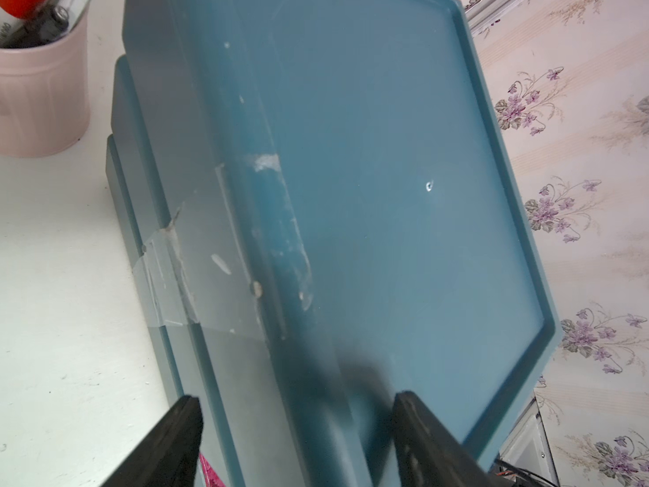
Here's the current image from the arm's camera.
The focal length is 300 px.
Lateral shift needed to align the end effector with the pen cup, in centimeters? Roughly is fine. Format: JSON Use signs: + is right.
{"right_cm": -16}
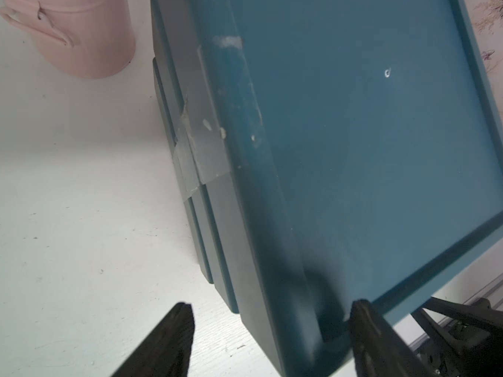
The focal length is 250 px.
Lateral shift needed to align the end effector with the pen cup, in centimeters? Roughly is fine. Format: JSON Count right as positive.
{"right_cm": -16}
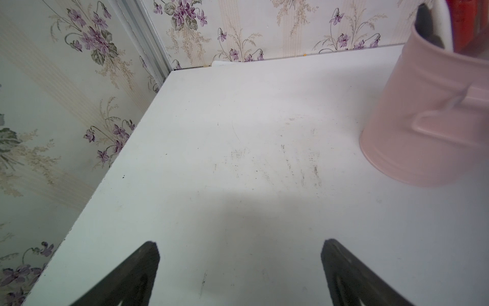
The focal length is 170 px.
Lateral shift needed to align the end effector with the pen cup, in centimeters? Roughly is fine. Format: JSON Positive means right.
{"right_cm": 14}
